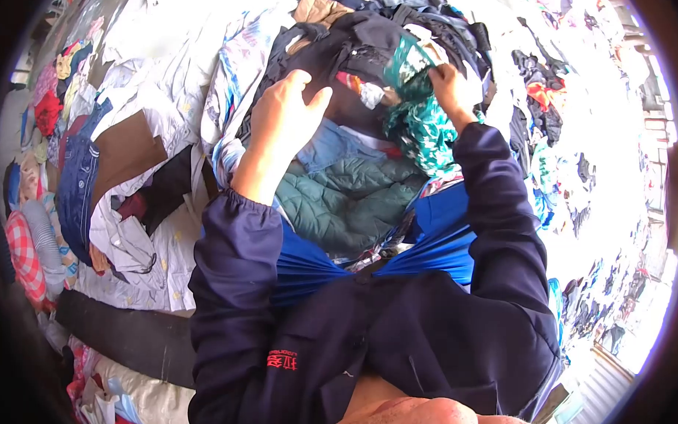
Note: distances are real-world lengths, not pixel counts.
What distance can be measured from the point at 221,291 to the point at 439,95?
48.5cm

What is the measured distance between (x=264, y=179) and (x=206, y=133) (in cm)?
59.5

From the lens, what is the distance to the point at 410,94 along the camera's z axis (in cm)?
48.7

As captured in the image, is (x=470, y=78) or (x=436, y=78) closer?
(x=436, y=78)

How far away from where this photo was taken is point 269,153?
253 mm

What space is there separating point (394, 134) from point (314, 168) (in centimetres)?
27.4

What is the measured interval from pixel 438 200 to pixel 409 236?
0.670 ft

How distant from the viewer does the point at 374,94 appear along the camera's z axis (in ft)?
1.990

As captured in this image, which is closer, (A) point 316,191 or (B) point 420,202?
(B) point 420,202

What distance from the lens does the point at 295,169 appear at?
70.7 cm

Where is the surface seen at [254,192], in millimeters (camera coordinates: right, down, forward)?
(-101, -22, 257)

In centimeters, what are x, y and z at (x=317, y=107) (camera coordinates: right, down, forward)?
(-2.8, -13.9, 27.8)

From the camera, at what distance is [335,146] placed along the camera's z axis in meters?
0.708

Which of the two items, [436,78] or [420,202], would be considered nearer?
[436,78]

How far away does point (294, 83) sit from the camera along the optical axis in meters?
0.252

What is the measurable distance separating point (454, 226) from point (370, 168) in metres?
0.364

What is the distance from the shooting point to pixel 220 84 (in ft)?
1.970

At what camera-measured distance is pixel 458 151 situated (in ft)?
1.269

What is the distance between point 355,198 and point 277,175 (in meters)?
0.503

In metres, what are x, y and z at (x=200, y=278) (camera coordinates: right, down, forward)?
(-0.193, 0.096, 0.263)

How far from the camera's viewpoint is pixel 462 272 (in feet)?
1.388
